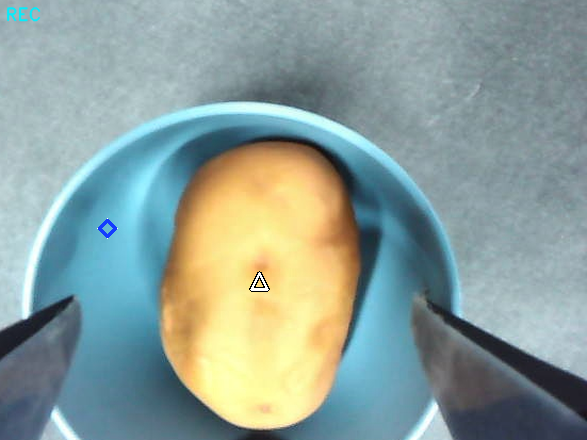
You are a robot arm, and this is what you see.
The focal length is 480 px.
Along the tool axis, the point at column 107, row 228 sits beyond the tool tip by 2.7cm.
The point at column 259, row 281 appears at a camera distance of 12.7cm.
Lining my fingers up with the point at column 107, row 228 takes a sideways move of 4.7cm to the left.
